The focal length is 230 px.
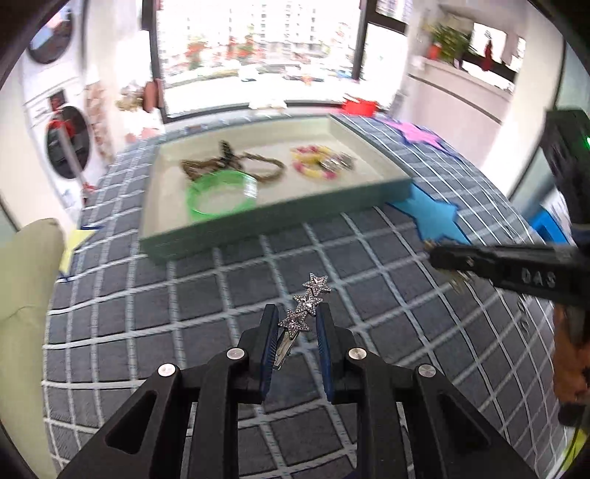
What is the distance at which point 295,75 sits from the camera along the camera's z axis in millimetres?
1556

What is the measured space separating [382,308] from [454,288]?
0.083m

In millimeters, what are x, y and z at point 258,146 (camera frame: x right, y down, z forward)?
(-57, -154, 305)

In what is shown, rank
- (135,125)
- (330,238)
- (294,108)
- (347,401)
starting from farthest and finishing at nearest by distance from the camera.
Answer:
(294,108) > (135,125) > (330,238) > (347,401)

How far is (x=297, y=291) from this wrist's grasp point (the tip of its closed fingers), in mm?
39

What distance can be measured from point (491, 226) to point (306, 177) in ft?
0.917

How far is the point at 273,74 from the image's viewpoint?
1510mm

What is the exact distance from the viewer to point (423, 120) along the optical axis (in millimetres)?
1525

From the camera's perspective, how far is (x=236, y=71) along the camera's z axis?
141.3 centimetres

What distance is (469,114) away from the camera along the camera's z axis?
1.052 metres

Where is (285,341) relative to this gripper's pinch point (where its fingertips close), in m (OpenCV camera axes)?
(-0.006, 0.014, -0.013)

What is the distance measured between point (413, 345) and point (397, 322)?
0.076ft

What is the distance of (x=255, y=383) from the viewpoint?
0.065m

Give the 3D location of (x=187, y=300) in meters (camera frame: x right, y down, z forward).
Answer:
(-0.084, 0.037, 0.156)

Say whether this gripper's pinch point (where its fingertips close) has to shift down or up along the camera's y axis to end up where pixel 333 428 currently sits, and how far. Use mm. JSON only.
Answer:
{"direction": "down", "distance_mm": 74}

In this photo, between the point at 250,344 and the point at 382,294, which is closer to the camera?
the point at 250,344

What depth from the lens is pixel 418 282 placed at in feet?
0.590

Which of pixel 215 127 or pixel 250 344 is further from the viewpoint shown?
pixel 215 127

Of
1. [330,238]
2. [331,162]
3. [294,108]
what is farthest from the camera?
[294,108]

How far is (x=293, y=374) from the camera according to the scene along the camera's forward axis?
0.426ft

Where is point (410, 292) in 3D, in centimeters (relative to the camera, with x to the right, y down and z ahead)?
(9.6, 3.4, 17.3)

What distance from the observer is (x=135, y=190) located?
24.1 cm

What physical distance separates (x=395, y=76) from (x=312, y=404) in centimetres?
248.8

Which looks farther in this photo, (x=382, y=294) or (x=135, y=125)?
(x=135, y=125)

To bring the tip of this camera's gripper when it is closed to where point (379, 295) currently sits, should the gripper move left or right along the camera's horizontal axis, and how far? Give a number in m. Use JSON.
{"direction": "right", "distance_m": 0.066}

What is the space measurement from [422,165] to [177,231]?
0.369 metres

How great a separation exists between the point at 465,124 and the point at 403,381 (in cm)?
187.7
